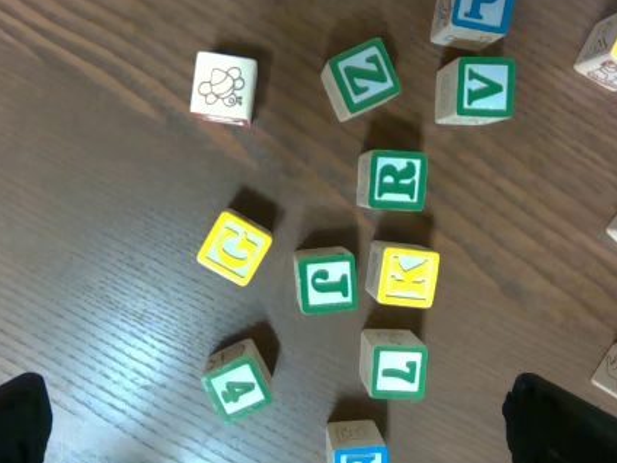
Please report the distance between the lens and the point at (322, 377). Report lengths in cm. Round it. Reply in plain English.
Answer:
Maybe 29 centimeters.
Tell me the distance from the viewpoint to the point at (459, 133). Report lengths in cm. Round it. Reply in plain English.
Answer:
The point at (459, 133) sits about 28 centimeters away.
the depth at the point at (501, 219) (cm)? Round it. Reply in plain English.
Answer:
It's 29 centimeters away.
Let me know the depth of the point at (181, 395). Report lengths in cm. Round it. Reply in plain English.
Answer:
That's 28 centimeters.
